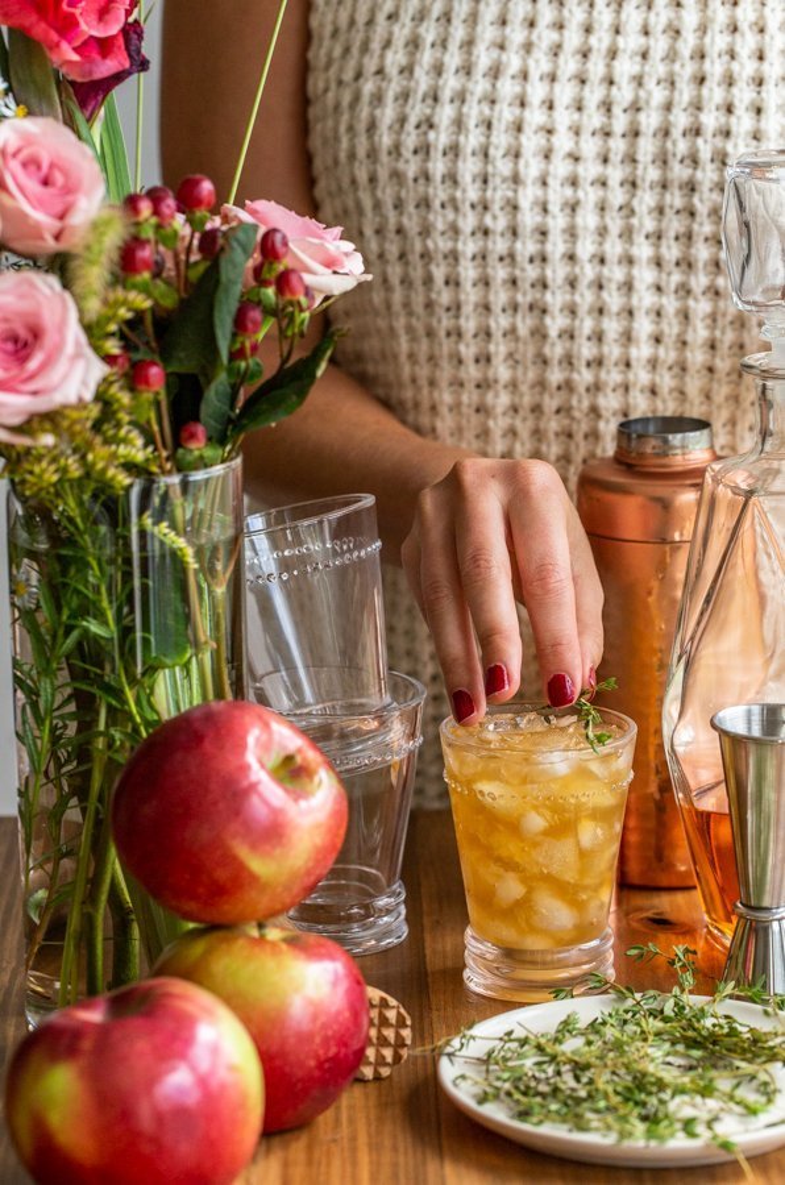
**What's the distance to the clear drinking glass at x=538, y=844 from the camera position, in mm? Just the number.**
928

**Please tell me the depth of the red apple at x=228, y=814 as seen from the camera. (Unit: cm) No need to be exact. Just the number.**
79

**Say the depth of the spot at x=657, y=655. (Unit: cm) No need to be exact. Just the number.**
104

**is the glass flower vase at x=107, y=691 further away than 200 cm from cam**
No.

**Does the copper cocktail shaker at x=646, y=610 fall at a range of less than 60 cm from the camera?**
No.

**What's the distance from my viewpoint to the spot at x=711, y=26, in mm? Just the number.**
1250

